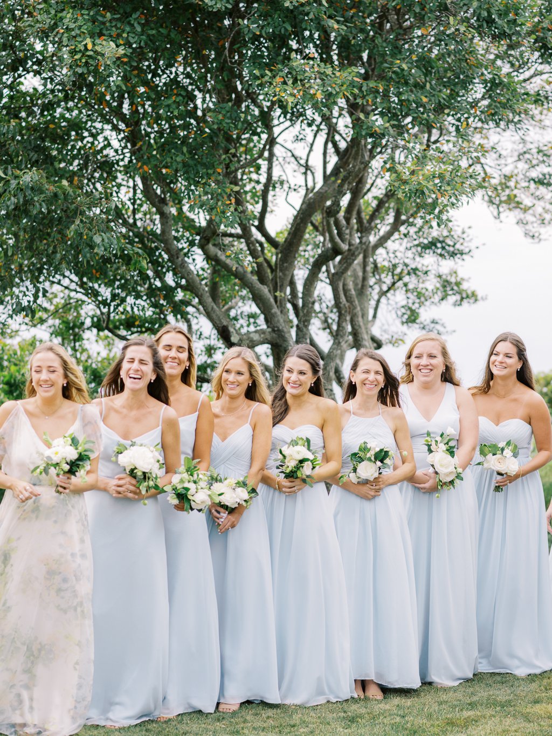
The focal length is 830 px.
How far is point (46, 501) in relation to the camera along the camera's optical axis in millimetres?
5207

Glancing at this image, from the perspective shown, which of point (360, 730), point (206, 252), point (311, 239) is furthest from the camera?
point (311, 239)

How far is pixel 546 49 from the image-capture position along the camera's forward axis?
12992mm

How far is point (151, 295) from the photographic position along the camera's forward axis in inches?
527

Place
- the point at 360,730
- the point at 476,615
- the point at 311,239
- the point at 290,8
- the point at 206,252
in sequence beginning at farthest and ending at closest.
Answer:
the point at 311,239, the point at 206,252, the point at 290,8, the point at 476,615, the point at 360,730

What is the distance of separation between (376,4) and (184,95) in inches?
116

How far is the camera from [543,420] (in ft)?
22.3

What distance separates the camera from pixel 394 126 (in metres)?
11.8

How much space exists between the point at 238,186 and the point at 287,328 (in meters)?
3.06

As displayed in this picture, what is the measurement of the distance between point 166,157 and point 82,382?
253 inches

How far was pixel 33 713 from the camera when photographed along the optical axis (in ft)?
16.6

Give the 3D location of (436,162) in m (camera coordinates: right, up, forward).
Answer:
(2.15, 2.76, 11.13)

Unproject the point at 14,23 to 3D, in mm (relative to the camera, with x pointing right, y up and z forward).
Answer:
(-3579, 4712, 11398)

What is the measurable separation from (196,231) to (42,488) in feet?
30.9

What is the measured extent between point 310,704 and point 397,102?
334 inches

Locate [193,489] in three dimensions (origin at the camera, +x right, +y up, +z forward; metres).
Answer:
(-0.52, -0.78, 5.29)

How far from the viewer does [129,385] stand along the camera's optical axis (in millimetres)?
5551

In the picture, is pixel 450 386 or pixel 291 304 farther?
pixel 291 304

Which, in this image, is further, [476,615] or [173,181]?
[173,181]

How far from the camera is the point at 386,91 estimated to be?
11.4m

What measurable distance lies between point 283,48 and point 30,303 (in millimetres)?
5175

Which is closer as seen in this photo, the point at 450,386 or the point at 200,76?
the point at 450,386

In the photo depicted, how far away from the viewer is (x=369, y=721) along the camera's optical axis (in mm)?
5414
